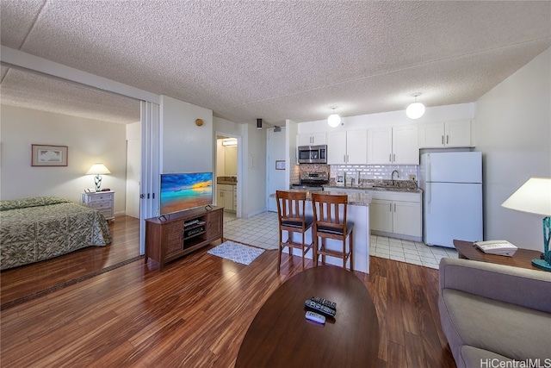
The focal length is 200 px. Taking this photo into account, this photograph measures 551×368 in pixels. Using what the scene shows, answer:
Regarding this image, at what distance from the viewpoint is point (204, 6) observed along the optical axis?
141cm

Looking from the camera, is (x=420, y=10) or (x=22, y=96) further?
(x=22, y=96)

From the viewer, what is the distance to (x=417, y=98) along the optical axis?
3258 mm

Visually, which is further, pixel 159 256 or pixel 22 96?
pixel 22 96

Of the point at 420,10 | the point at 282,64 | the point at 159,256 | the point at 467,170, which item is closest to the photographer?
the point at 420,10

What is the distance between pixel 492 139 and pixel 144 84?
495cm

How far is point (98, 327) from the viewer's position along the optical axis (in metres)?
1.68

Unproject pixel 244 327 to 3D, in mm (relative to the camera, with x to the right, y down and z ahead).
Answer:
(-260, 1216, 1702)

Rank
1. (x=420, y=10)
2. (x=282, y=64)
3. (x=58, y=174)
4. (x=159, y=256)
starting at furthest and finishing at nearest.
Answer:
(x=58, y=174), (x=159, y=256), (x=282, y=64), (x=420, y=10)

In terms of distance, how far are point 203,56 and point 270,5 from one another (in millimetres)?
952

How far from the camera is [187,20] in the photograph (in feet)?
5.07

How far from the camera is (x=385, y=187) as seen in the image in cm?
404

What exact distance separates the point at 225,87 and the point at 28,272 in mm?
3435

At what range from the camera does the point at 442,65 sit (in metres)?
2.20

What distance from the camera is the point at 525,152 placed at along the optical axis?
2.14m

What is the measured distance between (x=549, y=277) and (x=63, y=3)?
148 inches

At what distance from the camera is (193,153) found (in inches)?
143

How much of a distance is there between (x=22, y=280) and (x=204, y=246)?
204 centimetres

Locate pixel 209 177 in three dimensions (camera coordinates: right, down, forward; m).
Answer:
(-1.14, -0.10, 3.45)

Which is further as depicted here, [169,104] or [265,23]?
[169,104]

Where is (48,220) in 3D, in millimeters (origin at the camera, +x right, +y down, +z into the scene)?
(-3240, 516, 2857)

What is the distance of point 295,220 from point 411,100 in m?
2.82

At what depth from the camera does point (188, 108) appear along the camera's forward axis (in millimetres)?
3506
